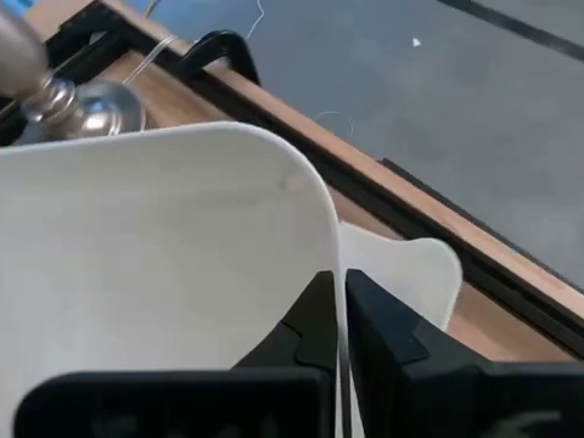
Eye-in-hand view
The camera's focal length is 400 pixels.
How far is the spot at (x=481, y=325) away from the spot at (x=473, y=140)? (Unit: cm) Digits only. 115.3
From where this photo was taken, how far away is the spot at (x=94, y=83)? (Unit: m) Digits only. 0.396
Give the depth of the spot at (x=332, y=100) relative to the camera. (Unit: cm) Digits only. 142.7
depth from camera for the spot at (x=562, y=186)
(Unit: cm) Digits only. 118.1
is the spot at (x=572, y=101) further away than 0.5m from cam Yes.
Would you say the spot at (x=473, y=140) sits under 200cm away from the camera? Yes.
